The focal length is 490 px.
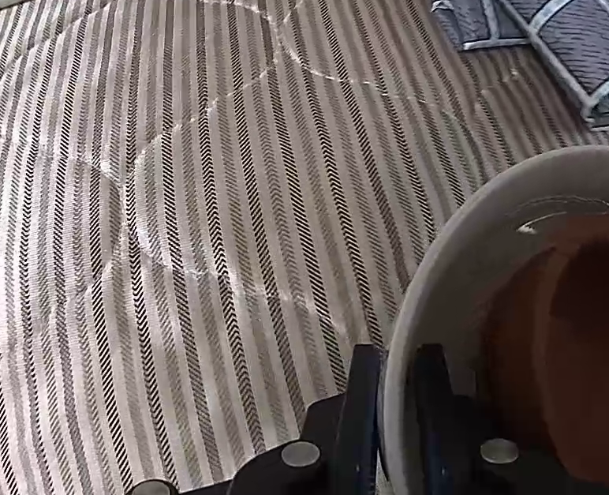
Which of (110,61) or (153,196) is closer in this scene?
(153,196)

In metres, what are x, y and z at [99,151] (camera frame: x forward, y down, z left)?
(0.189, -0.039, 0.088)

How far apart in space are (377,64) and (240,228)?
0.103m

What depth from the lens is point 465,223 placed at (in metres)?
0.091

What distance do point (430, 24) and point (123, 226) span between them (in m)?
0.179

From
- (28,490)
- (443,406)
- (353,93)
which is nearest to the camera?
(443,406)

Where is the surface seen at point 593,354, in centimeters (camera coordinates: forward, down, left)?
(10.3, 2.8, -7.1)

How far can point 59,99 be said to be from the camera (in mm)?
198

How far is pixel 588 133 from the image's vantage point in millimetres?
206

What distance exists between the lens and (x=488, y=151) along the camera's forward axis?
19.9cm

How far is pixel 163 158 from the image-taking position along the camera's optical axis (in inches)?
7.43

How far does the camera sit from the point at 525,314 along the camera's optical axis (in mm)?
87

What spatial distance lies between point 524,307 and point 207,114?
155 mm

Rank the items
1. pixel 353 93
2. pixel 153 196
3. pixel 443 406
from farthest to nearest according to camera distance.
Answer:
1. pixel 353 93
2. pixel 153 196
3. pixel 443 406

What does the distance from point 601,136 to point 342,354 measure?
0.554 feet

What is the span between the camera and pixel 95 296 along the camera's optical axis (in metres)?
0.166

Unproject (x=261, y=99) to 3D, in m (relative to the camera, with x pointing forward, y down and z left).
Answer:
(0.203, -0.063, 0.020)

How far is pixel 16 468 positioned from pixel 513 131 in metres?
0.249

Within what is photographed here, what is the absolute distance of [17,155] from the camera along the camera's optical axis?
0.186 meters

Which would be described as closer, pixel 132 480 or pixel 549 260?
pixel 549 260

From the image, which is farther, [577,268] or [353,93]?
[353,93]

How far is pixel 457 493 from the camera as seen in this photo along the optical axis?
0.068 meters

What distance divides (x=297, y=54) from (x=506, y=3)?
10.1cm
